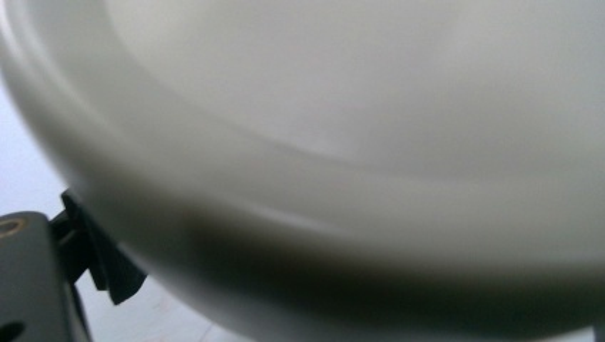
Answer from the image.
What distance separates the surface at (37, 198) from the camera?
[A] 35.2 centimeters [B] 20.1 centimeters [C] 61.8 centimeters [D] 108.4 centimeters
[B]
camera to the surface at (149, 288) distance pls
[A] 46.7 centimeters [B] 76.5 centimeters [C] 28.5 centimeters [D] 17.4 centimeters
[D]
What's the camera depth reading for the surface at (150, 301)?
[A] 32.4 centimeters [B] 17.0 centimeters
[B]
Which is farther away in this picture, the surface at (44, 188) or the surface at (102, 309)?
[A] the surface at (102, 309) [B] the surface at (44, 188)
[B]
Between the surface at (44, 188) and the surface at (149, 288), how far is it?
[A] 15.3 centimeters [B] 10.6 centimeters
[B]
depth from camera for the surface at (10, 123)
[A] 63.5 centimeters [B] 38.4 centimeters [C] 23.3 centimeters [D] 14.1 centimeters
[C]
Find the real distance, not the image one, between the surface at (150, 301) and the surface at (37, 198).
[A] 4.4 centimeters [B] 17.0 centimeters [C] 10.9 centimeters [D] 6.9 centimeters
[C]
